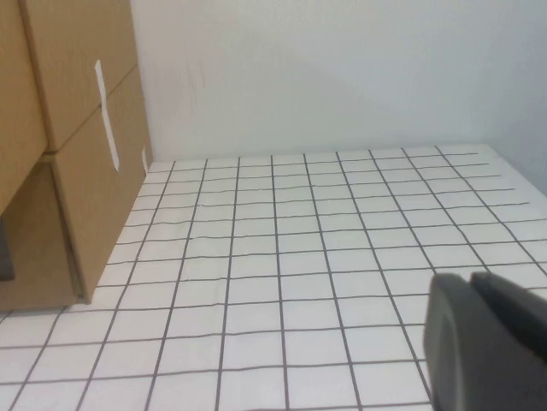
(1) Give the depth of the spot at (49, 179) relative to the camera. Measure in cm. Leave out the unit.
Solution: 40.3
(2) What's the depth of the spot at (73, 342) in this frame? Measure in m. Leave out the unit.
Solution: 0.414
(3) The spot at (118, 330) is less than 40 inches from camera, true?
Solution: yes
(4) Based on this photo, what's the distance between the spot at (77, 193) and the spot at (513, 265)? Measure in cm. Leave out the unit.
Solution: 39.1
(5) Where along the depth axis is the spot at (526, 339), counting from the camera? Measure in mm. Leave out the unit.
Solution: 87
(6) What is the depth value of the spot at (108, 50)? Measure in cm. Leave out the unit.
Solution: 54.1
